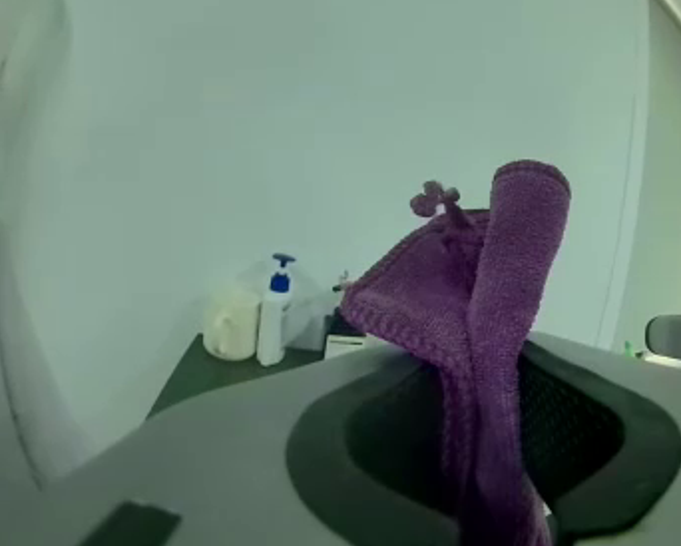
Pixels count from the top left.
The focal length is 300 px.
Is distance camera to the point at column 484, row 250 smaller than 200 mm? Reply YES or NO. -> YES
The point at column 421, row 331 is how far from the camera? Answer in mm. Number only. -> 88
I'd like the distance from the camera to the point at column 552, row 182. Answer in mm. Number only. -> 77
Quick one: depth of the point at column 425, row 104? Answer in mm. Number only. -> 516
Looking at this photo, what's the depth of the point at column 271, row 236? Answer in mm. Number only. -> 559
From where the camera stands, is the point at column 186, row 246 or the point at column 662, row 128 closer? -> point at column 186, row 246
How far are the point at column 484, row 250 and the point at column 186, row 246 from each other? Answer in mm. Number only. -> 557
